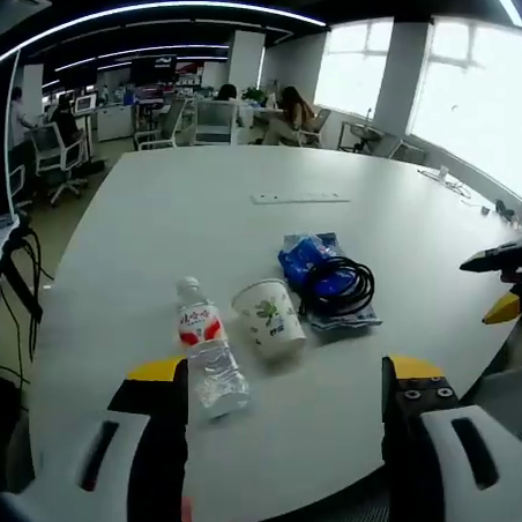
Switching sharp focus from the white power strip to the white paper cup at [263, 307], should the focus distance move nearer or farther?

nearer

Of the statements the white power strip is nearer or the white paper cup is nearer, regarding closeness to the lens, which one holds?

the white paper cup is nearer

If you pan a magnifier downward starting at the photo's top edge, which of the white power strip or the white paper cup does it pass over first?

the white power strip

